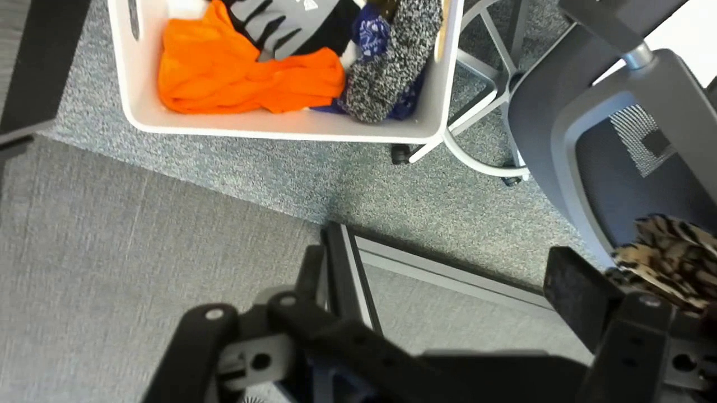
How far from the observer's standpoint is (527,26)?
1.322 m

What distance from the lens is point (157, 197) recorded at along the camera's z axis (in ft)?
4.248

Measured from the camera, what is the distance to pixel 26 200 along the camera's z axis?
1218 mm

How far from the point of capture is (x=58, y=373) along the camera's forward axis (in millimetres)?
1466

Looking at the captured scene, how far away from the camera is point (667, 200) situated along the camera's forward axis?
17.08 inches

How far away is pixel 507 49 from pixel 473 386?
4.237 ft

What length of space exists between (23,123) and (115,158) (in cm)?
25.3

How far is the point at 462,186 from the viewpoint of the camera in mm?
1485

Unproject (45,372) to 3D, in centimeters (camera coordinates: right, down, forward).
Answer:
(-111.4, 59.9, 145.6)

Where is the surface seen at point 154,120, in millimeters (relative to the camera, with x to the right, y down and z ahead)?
(-245, -99, 490)

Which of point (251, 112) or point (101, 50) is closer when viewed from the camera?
point (251, 112)

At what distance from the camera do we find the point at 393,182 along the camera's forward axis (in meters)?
1.445

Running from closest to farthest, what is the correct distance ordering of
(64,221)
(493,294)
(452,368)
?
(452,368)
(64,221)
(493,294)

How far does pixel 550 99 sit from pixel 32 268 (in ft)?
5.002

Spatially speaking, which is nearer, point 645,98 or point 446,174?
point 645,98

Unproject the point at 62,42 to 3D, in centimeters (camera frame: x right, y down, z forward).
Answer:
(-75.4, -40.9, 104.3)

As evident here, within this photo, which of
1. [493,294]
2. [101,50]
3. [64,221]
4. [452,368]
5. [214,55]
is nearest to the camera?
[452,368]

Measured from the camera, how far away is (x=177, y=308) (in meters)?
1.453

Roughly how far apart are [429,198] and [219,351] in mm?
1422

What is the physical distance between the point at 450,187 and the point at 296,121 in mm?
1009

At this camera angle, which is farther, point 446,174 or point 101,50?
point 446,174

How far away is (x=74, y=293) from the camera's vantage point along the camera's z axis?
53.33 inches

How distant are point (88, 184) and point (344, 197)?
0.787 m
